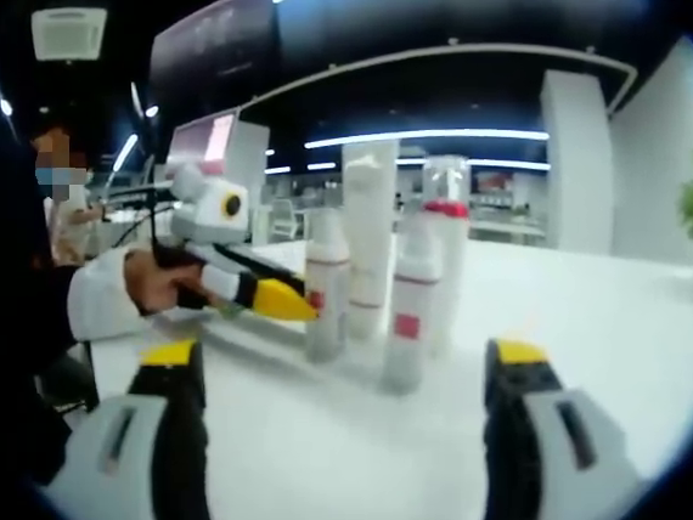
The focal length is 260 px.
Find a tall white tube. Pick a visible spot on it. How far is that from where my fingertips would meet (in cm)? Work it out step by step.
Where the fingertips would meet: pixel (367, 338), depth ≈ 12.8 cm
Tall white tube: pixel (367, 162), depth ≈ 22.5 cm
Ahead = object depth - fingertip depth = 22.5 - 12.8 = 9.7 cm
Right of the fingertips ≈ 0.9 cm
Down from the fingertips ≈ -12.2 cm
Straight-line distance = √(ahead² + right² + down²) = √(9.7² + 0.9² + (-12.2)²) = 15.6 cm
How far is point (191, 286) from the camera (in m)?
0.216
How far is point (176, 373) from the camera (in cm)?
6.8
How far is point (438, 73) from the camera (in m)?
2.782
